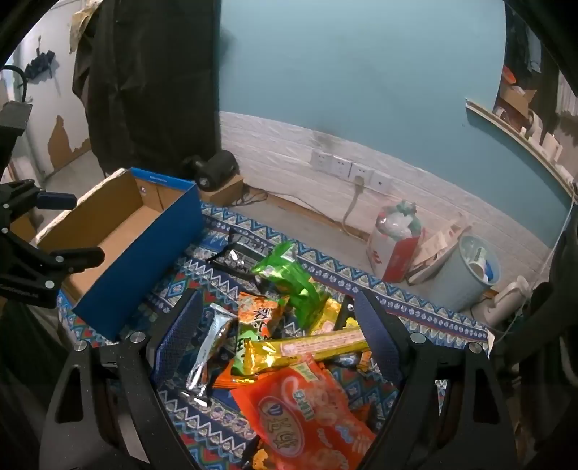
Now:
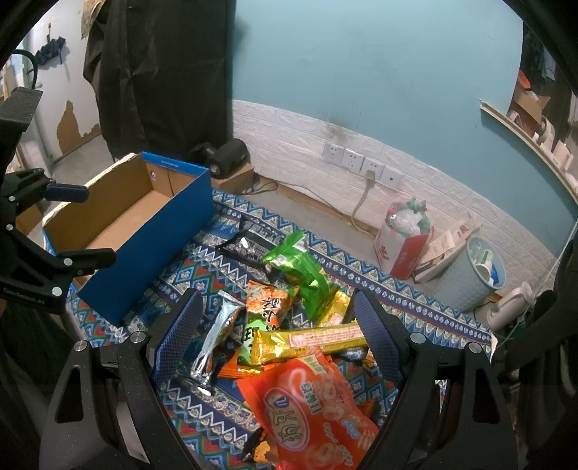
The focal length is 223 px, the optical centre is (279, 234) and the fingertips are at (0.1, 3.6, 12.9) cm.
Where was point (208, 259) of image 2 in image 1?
[199, 273]
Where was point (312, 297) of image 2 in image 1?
[302, 305]
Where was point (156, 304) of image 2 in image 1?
[150, 318]
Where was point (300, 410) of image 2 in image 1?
[294, 417]
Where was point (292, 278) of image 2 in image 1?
[282, 288]
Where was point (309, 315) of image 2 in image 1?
[301, 324]
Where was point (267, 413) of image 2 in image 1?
[262, 421]
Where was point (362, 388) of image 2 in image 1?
[358, 393]
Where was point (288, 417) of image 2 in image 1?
[282, 425]
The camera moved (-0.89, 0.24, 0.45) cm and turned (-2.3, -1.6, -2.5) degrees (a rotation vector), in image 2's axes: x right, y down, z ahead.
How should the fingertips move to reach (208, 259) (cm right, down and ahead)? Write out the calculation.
In image 1: (199, 273)
Lens distortion: small
Without the rotation = (199, 273) rotated by (2.3, 1.6, 2.5) degrees = (205, 260)
Parallax in x = 205 - 208 = -3 px, too small to triangulate
Depth ≈ 36.3 cm
Right of the camera ≈ -12.1 cm
Down from the camera ≈ 4.3 cm
Offset = (right, down, depth) - fingertips = (-12.1, 4.3, 36.3) - (0.1, 3.6, 12.9) = (-12.2, 0.7, 23.4) cm
Would the fingertips close on that exact spot? no
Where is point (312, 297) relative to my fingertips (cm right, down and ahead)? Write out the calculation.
In image 1: (302, 305)
Lens distortion: small
Without the rotation = (302, 305) rotated by (2.3, 1.6, 2.5) degrees = (305, 297)
Parallax in x = 305 - 312 = -7 px, too small to triangulate
Depth ≈ 31.4 cm
Right of the camera ≈ 4.7 cm
Down from the camera ≈ 9.1 cm
Offset = (right, down, depth) - fingertips = (4.7, 9.1, 31.4) - (0.1, 3.6, 12.9) = (4.6, 5.5, 18.5) cm
Would the fingertips close on that exact spot? no
